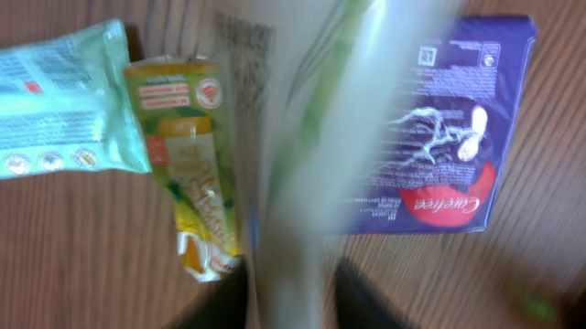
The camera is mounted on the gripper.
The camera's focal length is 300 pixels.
<question>Where does the purple packet located at (458, 120) sit relative to the end effector, in its frame, along all three axes? A rough figure will do. Reply in plain English.</question>
<answer>It's 9 centimeters right, 3 centimeters up and 8 centimeters forward.</answer>
<question>The gripper should point straight at the yellow-green packet located at (188, 164). How far must it move in each in-plane direction? A rough figure will do. Reply in plain English.</question>
<answer>Approximately 5 centimeters left and 1 centimeter up.</answer>
<question>How much farther forward along the approach axis is the yellow-green packet located at (188, 164) than the fingertips? A rough figure will do. Reply in plain English.</question>
<answer>Still 7 centimeters.</answer>
